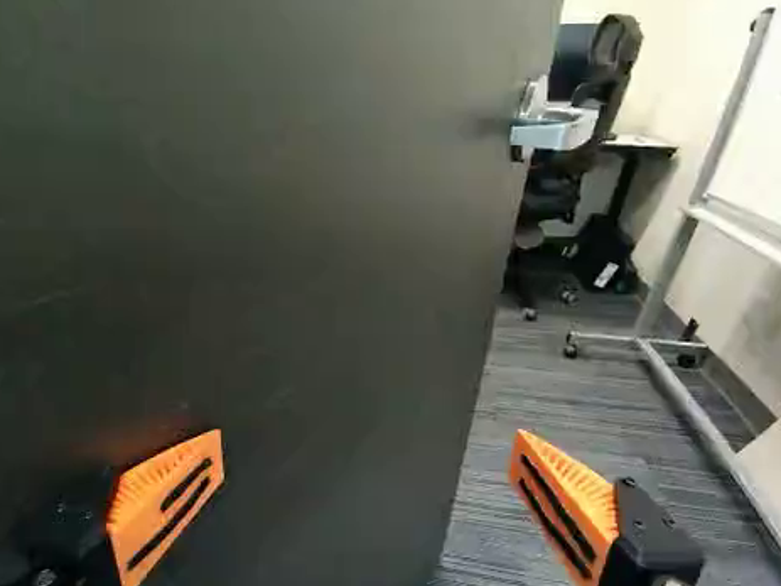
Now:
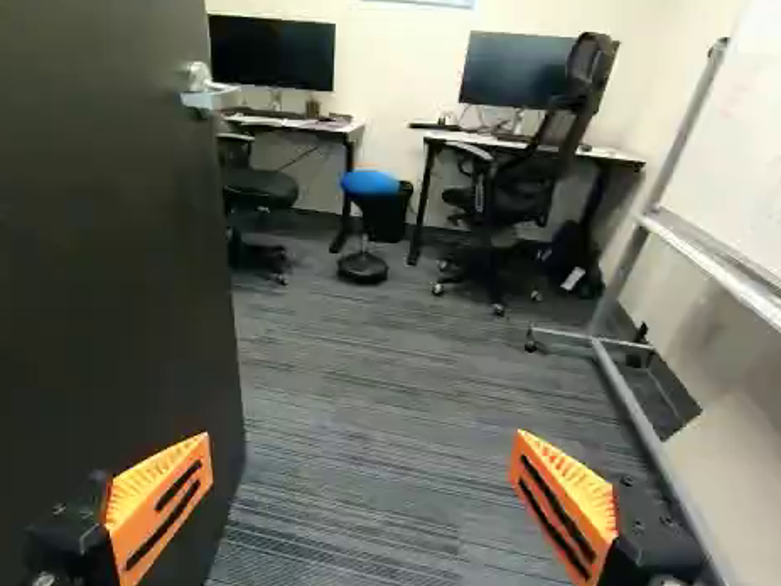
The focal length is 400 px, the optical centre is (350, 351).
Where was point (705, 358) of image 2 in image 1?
[772, 356]
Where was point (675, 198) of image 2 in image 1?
[725, 184]
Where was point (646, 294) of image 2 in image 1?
[694, 288]
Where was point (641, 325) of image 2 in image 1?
[690, 321]
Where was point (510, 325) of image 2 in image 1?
[542, 330]
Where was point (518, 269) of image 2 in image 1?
[542, 268]
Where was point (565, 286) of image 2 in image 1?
[598, 283]
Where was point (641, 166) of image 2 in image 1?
[673, 151]
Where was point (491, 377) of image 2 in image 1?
[533, 390]
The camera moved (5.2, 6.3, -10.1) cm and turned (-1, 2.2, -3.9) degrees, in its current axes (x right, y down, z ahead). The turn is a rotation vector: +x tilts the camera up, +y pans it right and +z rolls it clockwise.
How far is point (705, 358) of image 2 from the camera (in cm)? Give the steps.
Same point in image 1: (772, 356)
Lens distortion: too large to triangulate
Depth ≈ 152.1 cm
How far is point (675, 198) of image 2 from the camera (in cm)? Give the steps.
Same point in image 1: (725, 184)
Lens distortion: too large to triangulate
Depth ≈ 142.3 cm
